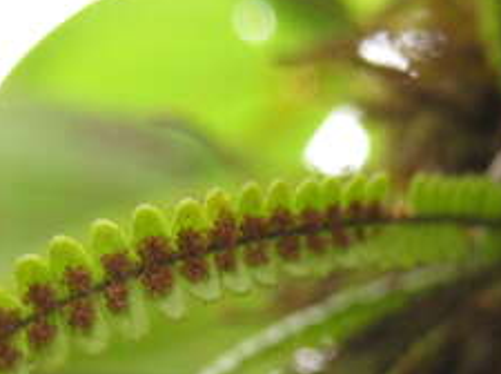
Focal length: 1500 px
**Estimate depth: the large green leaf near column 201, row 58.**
17.3 cm

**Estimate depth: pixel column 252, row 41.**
17.2 cm

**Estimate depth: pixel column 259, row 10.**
16.9 cm

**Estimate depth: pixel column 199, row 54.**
17.2 cm

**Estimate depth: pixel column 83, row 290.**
7.7 cm

